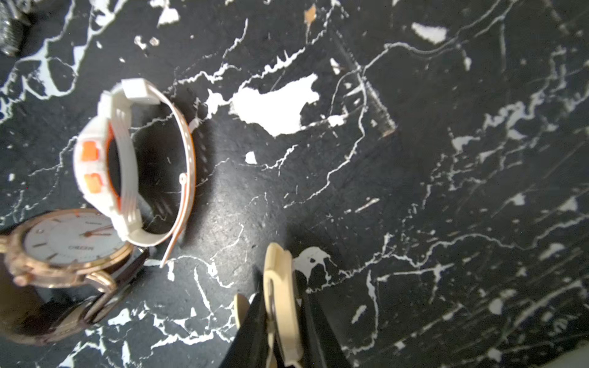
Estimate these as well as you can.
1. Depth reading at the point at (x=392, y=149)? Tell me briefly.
Around 97 millimeters.
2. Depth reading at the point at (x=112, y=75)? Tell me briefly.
Around 102 millimeters.
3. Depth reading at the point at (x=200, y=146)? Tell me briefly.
Around 102 millimeters.
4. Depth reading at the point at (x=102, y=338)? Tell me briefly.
Around 116 millimeters.
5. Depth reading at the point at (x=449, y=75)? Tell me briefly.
Around 93 millimeters.
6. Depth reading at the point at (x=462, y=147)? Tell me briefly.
Around 96 millimeters.
